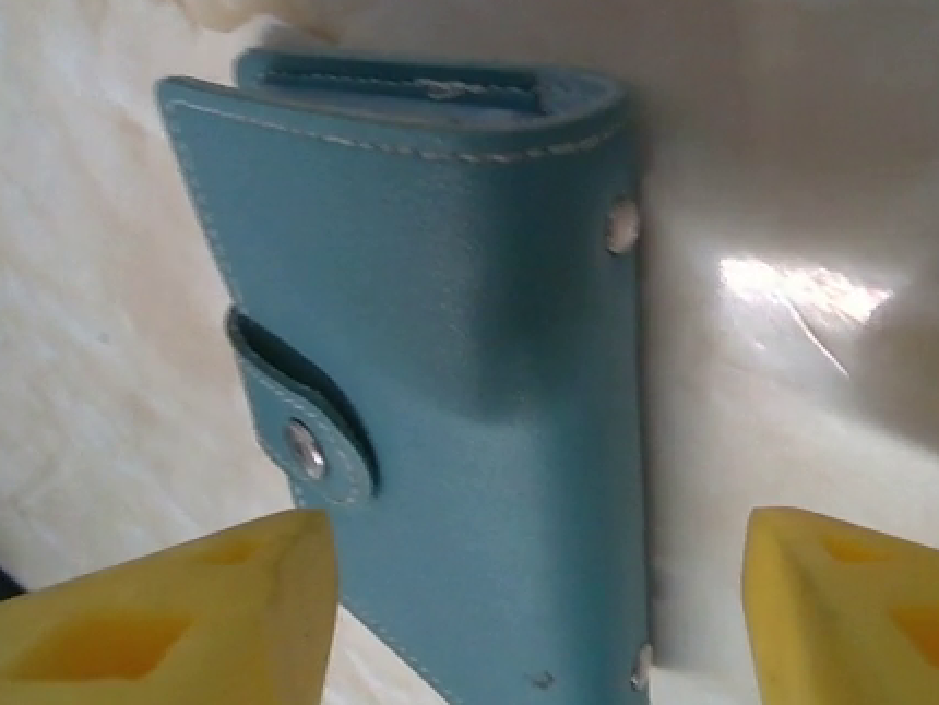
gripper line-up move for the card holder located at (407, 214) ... 1.5 cm left; 3.1 cm up.
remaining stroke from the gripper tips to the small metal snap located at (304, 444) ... 3.4 cm.
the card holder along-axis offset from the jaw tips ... 1.9 cm.
